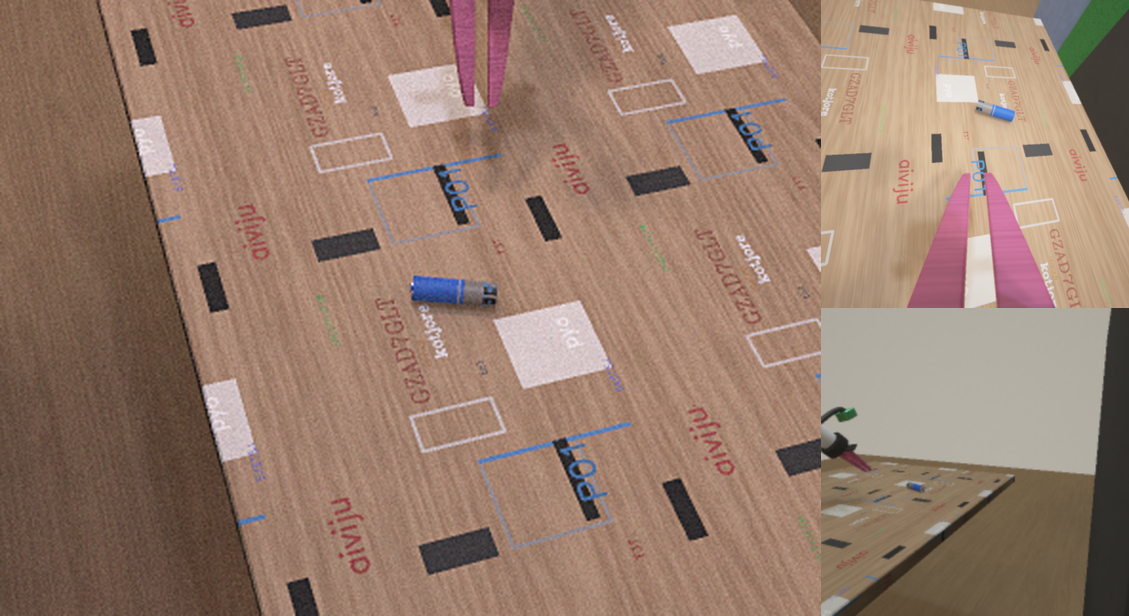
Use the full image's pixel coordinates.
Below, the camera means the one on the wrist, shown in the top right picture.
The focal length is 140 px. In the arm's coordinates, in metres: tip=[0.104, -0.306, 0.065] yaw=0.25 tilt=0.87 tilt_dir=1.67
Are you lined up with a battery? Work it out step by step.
Battery: pixel (995, 111)
Spot straight below the gripper: (968, 188)
Error right in the picture ≈ 0.046 m
Error up in the picture ≈ 0.132 m
Picture right, in the arm's axes = (cos(yaw), sin(yaw)) = (cos(0.25), sin(0.25)) = (0.969, 0.247)
Picture up, in the arm's axes = (-sin(yaw), cos(yaw)) = (-0.247, 0.969)
Move = error right × picture right + error up × picture up = 0.046 × (0.969, 0.247) + 0.132 × (-0.247, 0.969) = (0.012, 0.139) m
Goal = tip + move = (0.104, -0.306) + (0.012, 0.139) = (0.116, -0.167) m
Length of the move = √(0.012² + 0.139²) = 0.140 m
Lined up (within 0.02 m)? 0.140 ≥ 0.02, so no
